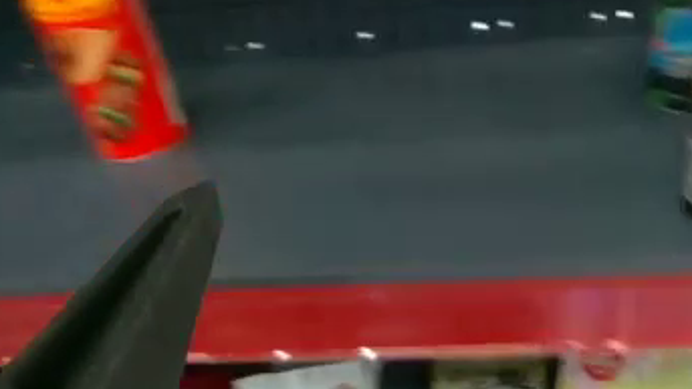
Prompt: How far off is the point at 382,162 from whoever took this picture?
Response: 426 mm

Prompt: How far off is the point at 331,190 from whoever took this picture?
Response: 408 mm

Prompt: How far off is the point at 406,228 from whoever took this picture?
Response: 363 mm

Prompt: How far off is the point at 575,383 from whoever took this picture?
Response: 558 mm

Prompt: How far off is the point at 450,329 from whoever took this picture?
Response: 323 mm

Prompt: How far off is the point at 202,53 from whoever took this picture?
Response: 613 mm

